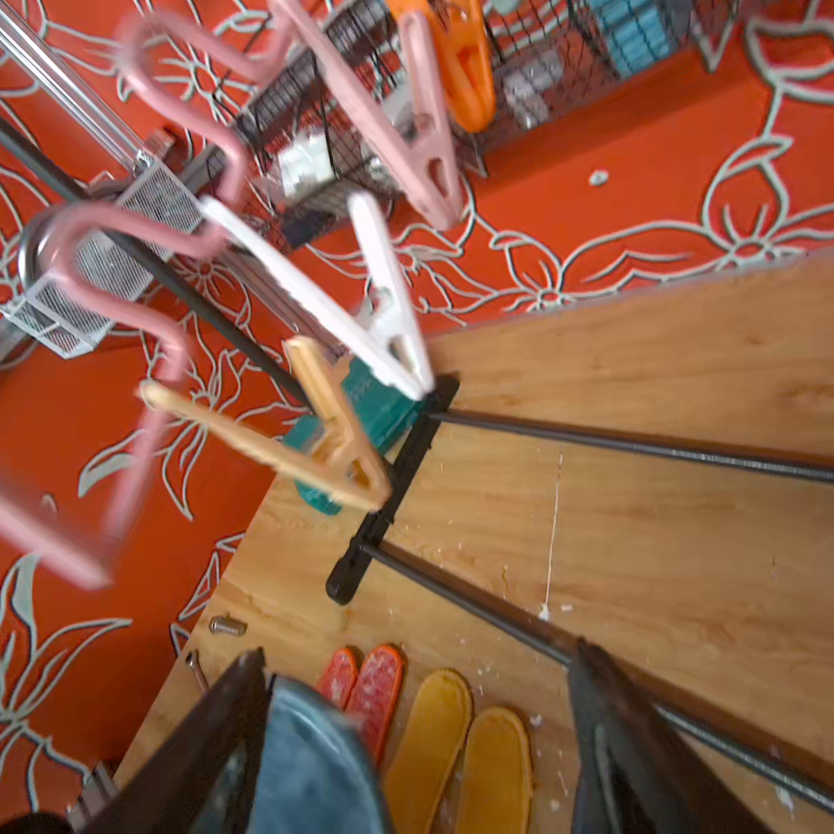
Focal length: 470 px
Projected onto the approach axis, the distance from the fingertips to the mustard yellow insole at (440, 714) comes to 195 millimeters.
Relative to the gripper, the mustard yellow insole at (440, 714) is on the right.
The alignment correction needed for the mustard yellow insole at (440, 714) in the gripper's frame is 17 millimeters right and 325 millimeters down.
